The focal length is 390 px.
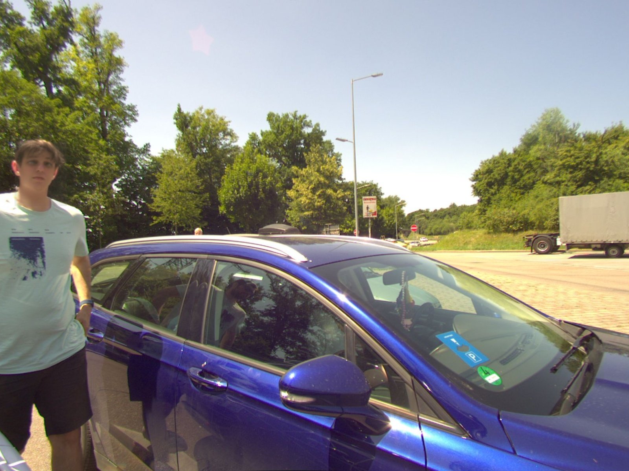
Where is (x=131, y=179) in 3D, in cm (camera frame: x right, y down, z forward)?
(-1863, -548, 3896)

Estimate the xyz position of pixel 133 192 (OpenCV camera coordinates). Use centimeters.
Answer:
(-1743, -407, 3690)

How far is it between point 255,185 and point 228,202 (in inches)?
108

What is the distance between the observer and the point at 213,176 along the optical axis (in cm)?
4526

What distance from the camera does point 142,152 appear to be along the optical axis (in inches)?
1646

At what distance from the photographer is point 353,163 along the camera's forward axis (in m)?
27.3

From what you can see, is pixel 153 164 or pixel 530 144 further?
pixel 530 144

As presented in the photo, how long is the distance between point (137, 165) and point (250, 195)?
15580 millimetres

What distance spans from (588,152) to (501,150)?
43.0 ft

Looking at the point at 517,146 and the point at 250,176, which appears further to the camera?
the point at 517,146

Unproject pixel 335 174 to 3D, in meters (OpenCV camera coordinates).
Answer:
(1.28, -3.76, 24.73)

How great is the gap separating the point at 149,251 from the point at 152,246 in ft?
0.23

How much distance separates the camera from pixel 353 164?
89.5ft

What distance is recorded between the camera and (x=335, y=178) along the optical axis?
79.8ft

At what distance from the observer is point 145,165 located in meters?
38.7

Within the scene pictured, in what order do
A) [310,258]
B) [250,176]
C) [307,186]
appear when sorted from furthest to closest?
[250,176]
[307,186]
[310,258]

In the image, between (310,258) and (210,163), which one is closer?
(310,258)

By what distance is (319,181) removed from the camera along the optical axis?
23.7 meters

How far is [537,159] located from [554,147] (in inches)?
175

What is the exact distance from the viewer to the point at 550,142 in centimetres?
4401

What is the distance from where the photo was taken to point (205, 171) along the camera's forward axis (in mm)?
45797

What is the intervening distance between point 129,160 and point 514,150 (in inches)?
1790

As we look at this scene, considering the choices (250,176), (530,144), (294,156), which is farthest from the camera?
(294,156)
